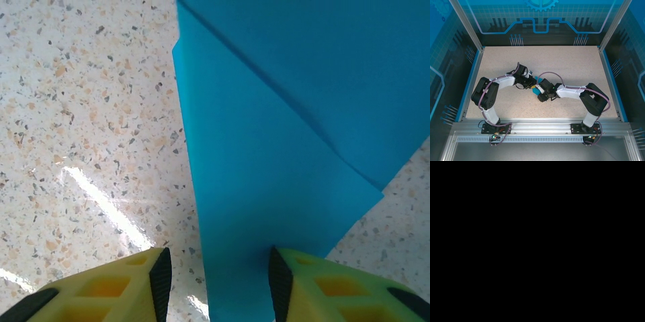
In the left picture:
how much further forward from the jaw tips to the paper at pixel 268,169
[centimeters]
About 1.6 cm, forward only.
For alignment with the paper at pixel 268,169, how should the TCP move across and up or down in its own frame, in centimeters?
Shift 1.8 cm right and 2.9 cm up.
